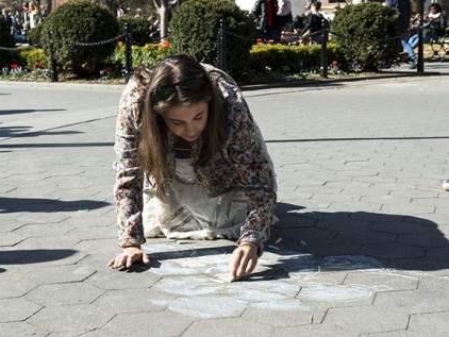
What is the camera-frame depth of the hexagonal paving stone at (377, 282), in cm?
320.3
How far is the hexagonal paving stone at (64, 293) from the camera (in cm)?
310.2
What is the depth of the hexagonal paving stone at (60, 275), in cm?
336.3
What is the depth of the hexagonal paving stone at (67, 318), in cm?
283.8
